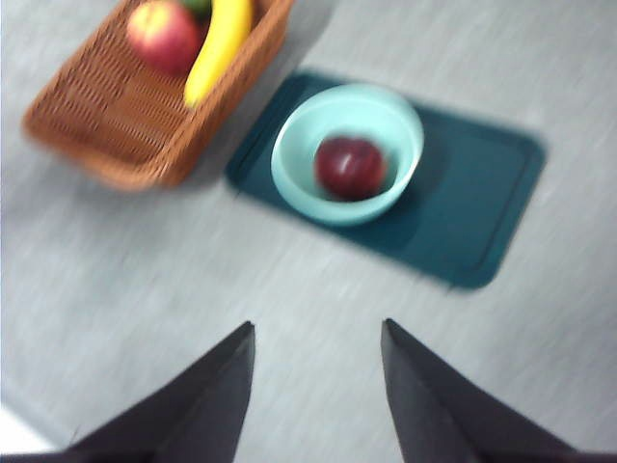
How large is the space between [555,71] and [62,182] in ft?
1.698

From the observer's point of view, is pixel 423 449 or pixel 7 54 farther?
pixel 7 54

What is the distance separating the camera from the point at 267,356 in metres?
0.355

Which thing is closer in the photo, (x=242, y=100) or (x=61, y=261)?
(x=61, y=261)

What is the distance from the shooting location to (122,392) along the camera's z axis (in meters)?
0.366

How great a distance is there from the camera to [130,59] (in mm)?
501

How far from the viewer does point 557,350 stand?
31.6cm

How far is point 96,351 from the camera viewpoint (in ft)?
1.266

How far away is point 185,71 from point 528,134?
35.5 cm

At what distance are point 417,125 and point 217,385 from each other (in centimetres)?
37.1

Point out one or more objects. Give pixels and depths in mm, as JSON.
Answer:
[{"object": "bowl", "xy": [290, 164], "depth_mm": 382}]

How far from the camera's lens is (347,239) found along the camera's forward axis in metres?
0.381

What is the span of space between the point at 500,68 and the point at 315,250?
0.256 metres

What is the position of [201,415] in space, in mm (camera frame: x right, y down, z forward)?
(-21, 34, 81)

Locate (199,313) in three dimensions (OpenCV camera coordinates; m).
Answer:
(-0.103, 0.074, 0.382)

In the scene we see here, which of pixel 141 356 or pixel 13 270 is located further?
pixel 13 270

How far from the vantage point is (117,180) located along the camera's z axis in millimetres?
385

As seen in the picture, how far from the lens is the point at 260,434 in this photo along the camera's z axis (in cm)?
33.1
